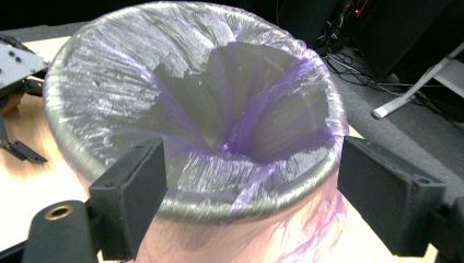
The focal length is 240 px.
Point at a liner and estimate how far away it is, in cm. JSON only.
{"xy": [165, 71], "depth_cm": 20.5}
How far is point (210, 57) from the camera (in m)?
0.231
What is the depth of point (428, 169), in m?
1.368
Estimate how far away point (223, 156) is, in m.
0.151
